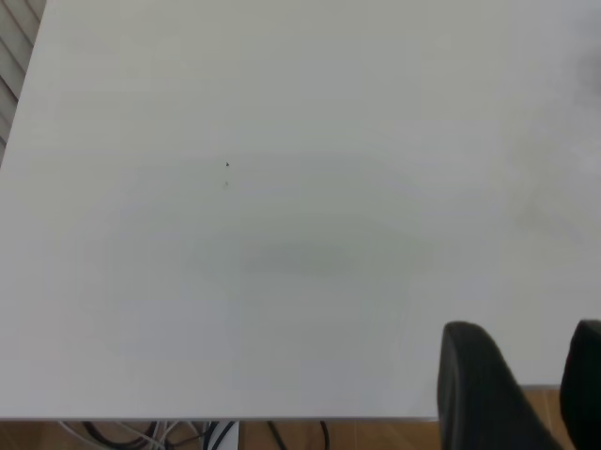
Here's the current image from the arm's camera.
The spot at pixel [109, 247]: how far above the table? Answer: ~0.000 meters
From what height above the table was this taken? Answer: ~0.467 meters
